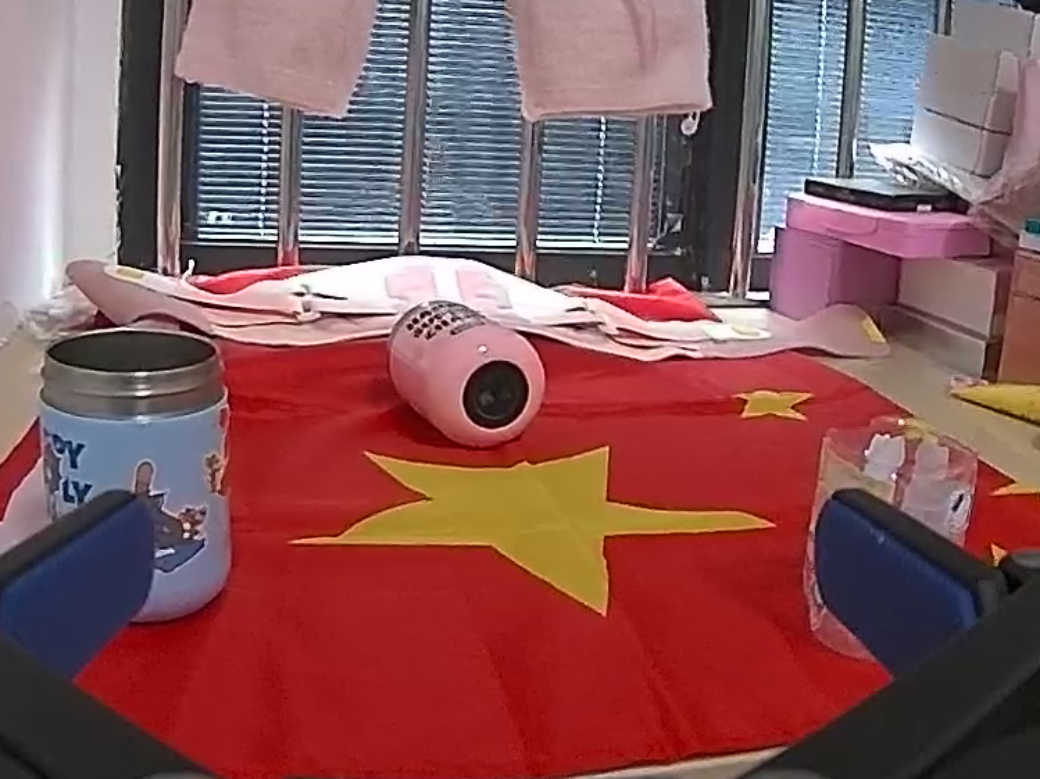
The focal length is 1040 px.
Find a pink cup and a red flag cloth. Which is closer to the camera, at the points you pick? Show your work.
Pink cup: at (468, 374), depth ≈ 65.1 cm
Red flag cloth: at (493, 568), depth ≈ 48.7 cm
Depths: 48.7 < 65.1
Closer to the camera: red flag cloth
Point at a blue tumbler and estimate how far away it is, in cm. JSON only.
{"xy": [135, 457], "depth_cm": 38.8}
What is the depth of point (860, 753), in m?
0.065
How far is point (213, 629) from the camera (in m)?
0.407
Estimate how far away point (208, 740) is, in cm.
33.2
